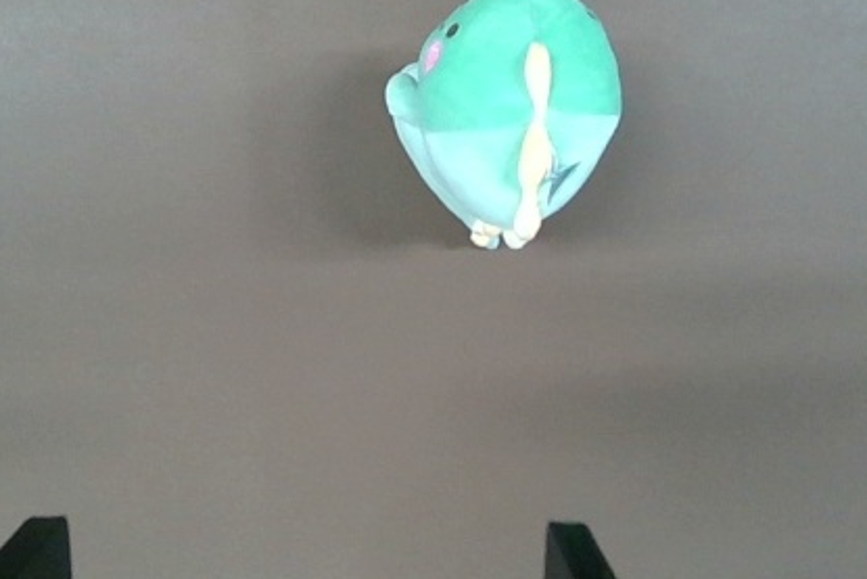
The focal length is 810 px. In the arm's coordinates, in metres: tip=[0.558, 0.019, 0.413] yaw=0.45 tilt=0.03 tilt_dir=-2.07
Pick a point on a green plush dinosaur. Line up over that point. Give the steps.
Green plush dinosaur: at (504, 109)
Where the gripper would land: (361, 254)
Error right in the image: about 0.074 m
Error up in the image: about 0.093 m
Image right, in the arm's axes = (cos(yaw), sin(yaw)) = (cos(0.45), sin(0.45)) = (0.900, 0.435)
Image up, in the arm's axes = (-sin(yaw), cos(yaw)) = (-0.435, 0.900)
Move = error right * image right + error up * image up = 0.074 * (0.900, 0.435) + 0.093 * (-0.435, 0.900) = (0.026, 0.116) m
Goal = tip + move = (0.558, 0.019) + (0.026, 0.116) = (0.584, 0.135) m
Distance to move = sqrt(0.026^2 + 0.116^2) = 0.119 m
Already lined up (within 0.02 m)? 0.119 >= 0.02, so no
